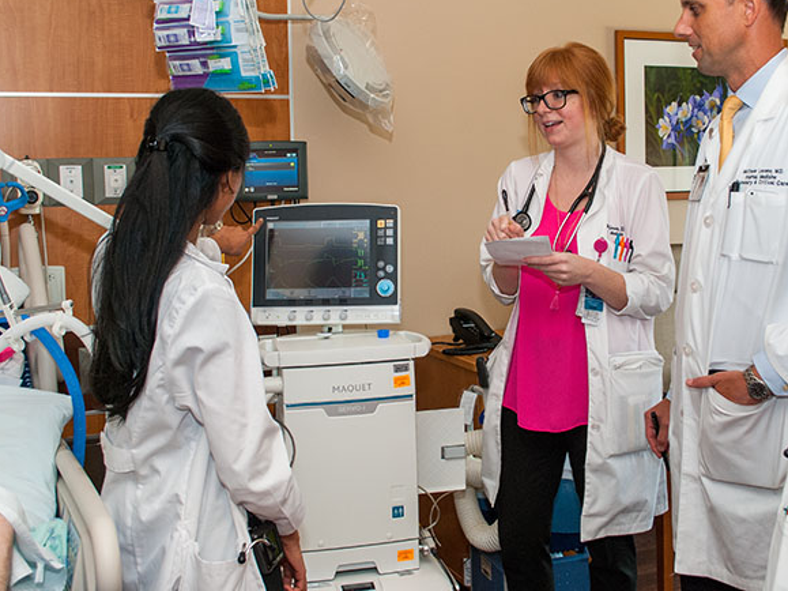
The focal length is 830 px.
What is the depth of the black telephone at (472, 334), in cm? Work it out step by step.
Opposite edges: (443, 352), (500, 335)
Actual size across the line of sight ≈ 20.7 cm
Size in the image = √((500 − 443)² + (352 − 335)²) = 59 px
Depth = focal length × actual size ÷ size in the image = 830 × 20.7 ÷ 59 = 291.2 cm
